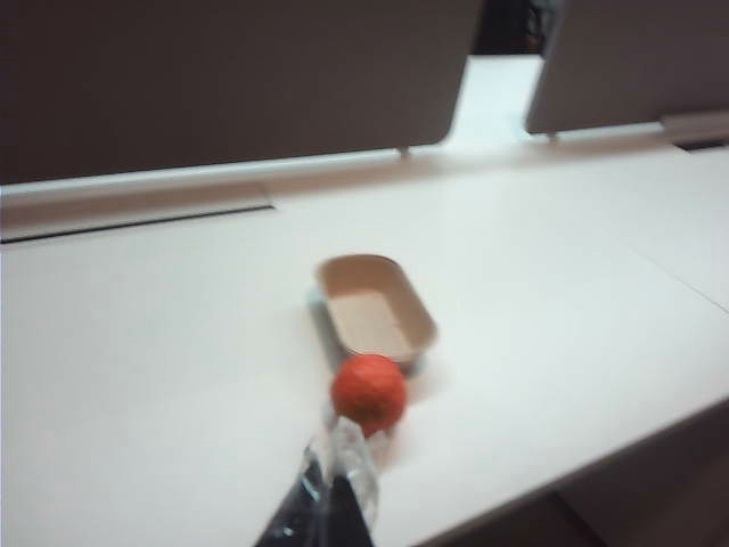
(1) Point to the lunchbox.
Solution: x=377, y=309
